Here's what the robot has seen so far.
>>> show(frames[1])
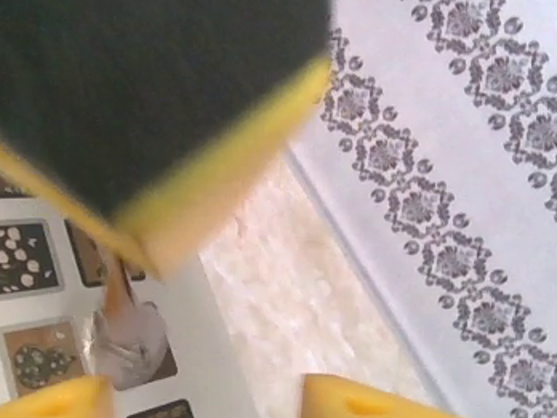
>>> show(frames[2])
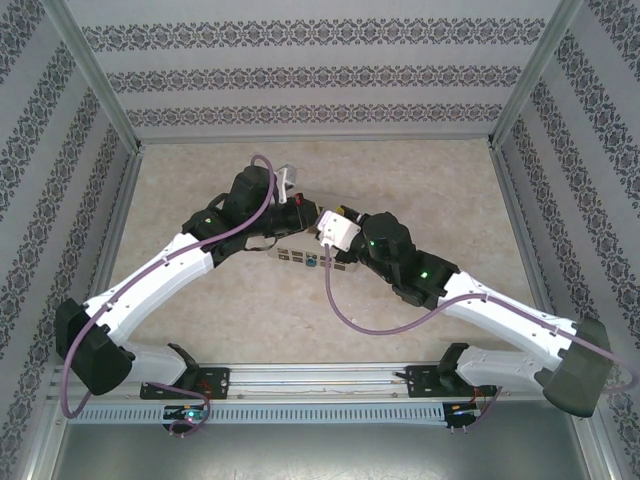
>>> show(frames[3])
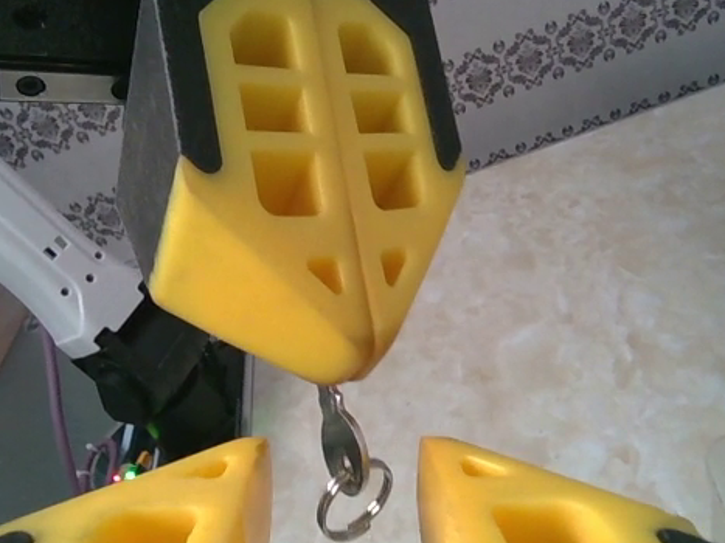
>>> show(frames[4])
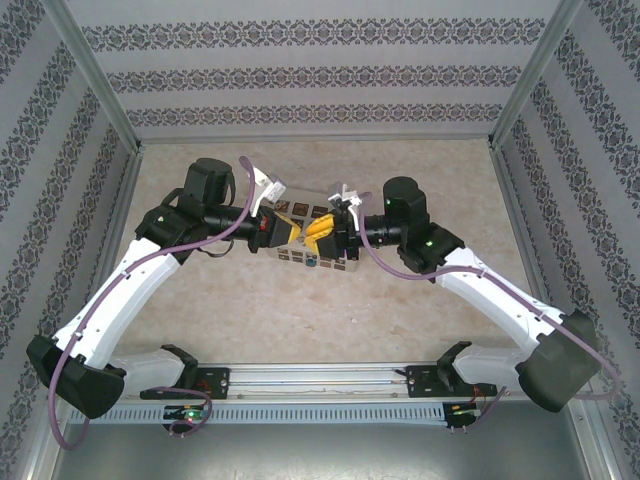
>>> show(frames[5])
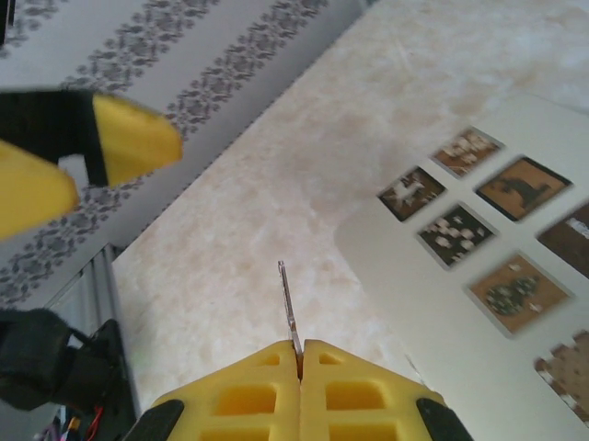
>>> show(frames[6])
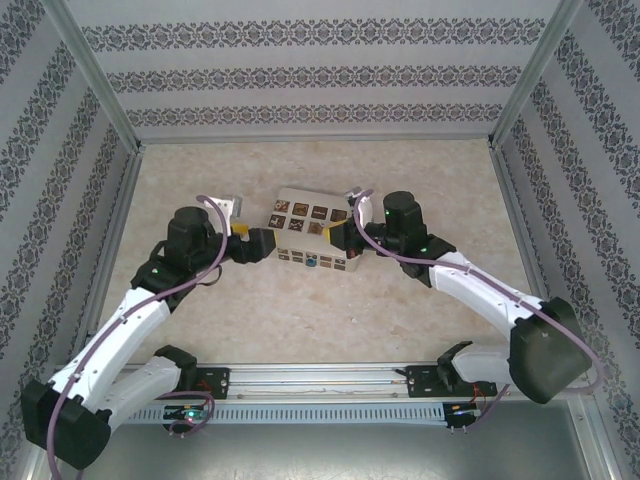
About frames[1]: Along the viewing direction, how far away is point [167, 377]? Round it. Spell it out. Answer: Twelve inches
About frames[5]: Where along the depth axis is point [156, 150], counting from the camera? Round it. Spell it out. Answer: Nine inches
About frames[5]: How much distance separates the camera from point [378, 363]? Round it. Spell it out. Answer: Twelve inches
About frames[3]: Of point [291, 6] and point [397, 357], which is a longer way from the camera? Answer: Point [397, 357]
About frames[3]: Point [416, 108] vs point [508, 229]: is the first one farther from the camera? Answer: No
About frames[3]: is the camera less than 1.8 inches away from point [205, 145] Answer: No
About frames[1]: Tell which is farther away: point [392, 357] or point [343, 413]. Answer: Point [392, 357]
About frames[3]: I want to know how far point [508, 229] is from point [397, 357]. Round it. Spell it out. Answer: Seven inches
